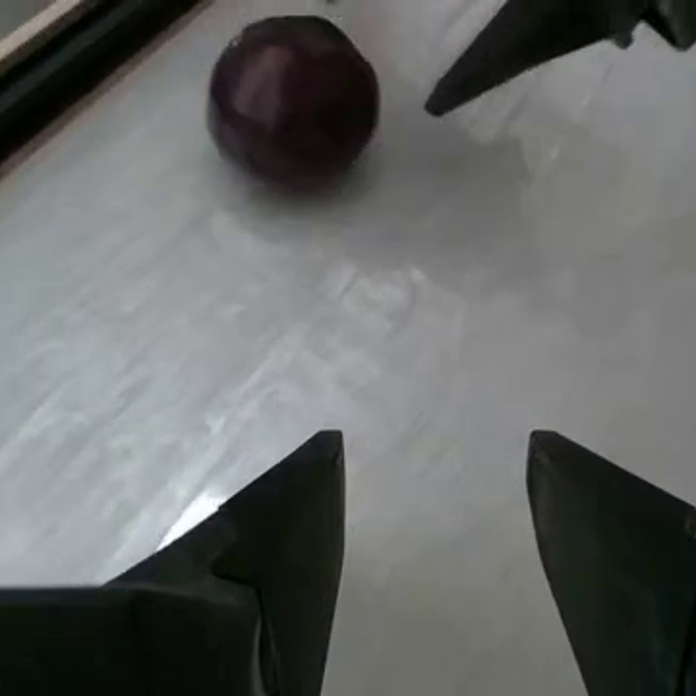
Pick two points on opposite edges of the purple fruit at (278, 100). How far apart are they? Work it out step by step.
Actual span ≈ 6.6 cm
Opposite edges: (209, 100), (377, 100)
Span in pixels = 377 - 209 = 168 px
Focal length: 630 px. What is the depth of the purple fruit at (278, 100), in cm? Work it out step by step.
Distance = focal length × actual span / span in pixels = 630 × 6.6 / 168 = 24.8 cm
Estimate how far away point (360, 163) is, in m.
0.281
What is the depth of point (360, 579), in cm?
22.2
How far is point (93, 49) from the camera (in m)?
0.266
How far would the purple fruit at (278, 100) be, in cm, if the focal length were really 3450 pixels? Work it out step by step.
Distance = focal length × actual span / span in pixels = 3450 × 6.6 / 168 = 135.5 cm
